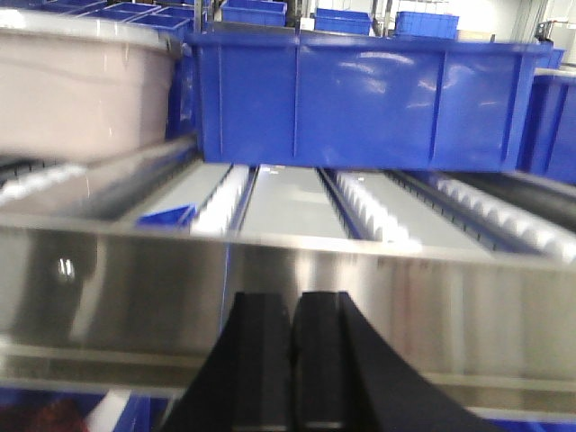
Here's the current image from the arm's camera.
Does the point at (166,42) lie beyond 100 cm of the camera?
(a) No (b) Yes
a
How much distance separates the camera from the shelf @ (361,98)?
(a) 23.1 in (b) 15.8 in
a
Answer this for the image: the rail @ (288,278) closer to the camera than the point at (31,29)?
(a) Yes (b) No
a
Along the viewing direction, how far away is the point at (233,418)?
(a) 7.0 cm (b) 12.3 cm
a
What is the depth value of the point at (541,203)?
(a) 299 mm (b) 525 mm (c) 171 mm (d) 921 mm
b
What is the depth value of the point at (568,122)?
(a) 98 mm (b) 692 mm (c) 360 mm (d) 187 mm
b
